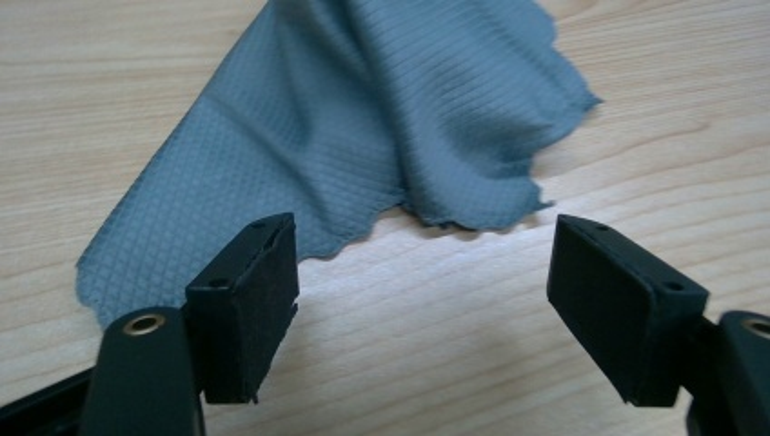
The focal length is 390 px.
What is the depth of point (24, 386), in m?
0.099
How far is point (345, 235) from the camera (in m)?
0.126
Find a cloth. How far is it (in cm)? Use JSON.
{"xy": [364, 117], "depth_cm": 13.0}
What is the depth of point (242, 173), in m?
0.134
